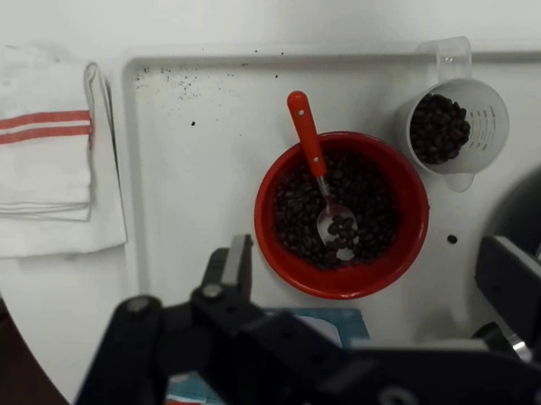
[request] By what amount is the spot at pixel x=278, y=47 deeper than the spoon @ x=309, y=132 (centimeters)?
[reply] 5.9 centimeters
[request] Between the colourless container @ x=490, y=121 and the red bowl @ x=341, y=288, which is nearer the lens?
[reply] the colourless container
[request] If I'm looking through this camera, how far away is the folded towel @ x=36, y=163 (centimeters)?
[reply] 41.0 centimeters
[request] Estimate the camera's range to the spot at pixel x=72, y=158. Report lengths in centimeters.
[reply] 40.4 centimeters
